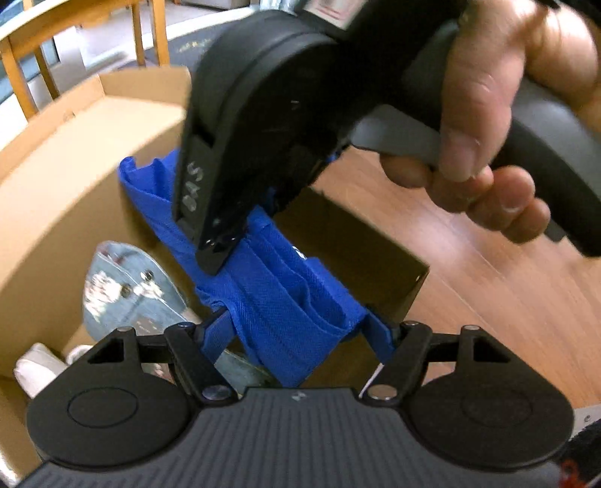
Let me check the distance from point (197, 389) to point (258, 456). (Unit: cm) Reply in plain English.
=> As the crow flies, point (197, 389) to point (258, 456) is 2.7 cm.
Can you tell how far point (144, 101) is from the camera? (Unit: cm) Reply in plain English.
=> The z-distance from the camera to point (144, 101) is 25.8 cm.
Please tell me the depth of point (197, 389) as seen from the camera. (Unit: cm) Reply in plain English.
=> Point (197, 389) has a depth from the camera of 6.1 cm.
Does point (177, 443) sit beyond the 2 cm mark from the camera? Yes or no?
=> yes
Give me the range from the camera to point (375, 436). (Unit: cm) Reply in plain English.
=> From where the picture was taken, point (375, 436) is about 4.6 cm away.
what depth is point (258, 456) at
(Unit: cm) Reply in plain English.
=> Point (258, 456) lies at roughly 4.1 cm from the camera.
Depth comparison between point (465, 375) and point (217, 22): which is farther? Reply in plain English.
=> Given point (465, 375) and point (217, 22), the farther one from the lens is point (217, 22).
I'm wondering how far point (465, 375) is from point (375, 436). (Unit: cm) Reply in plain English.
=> The vector from point (375, 436) to point (465, 375) has a length of 3.2 cm.
